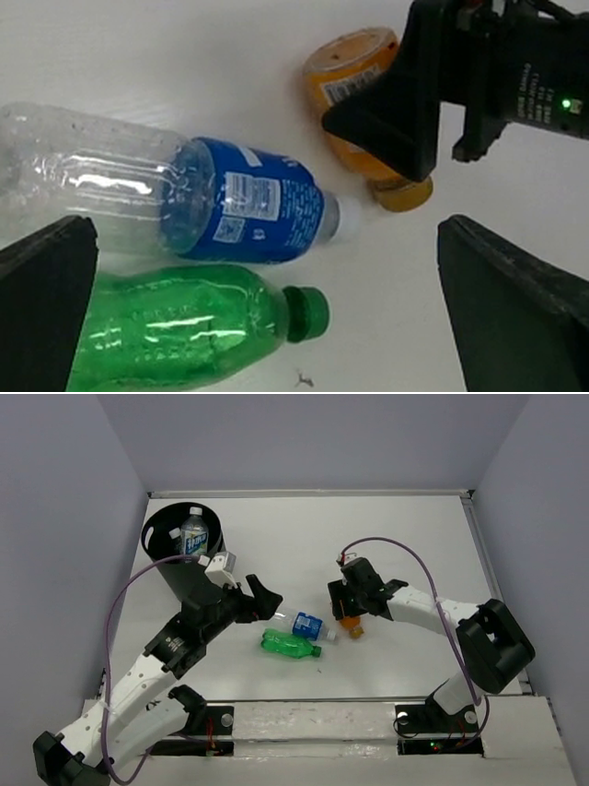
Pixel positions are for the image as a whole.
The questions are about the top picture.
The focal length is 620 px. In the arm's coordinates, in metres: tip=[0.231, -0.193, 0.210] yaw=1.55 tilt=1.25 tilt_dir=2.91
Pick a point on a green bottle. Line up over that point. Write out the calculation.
Green bottle: pixel (184, 329)
Spot straight below the gripper: (65, 288)
Error right in the image ≈ 0.047 m
Error up in the image ≈ -0.021 m
Image right, in the arm's axes = (cos(yaw), sin(yaw)) = (cos(1.55), sin(1.55)) = (0.021, 1.000)
Image up, in the arm's axes = (-sin(yaw), cos(yaw)) = (-1.000, 0.021)
Move = error right × image right + error up × image up = 0.047 × (0.021, 1.000) + (-0.021) × (-1.000, 0.021) = (0.022, 0.047) m
Goal = tip + move = (0.231, -0.193) + (0.022, 0.047) = (0.253, -0.146) m
Distance to move = √(0.022² + 0.047²) = 0.052 m
Already lined up (within 0.02 m)? 0.052 ≥ 0.02, so no
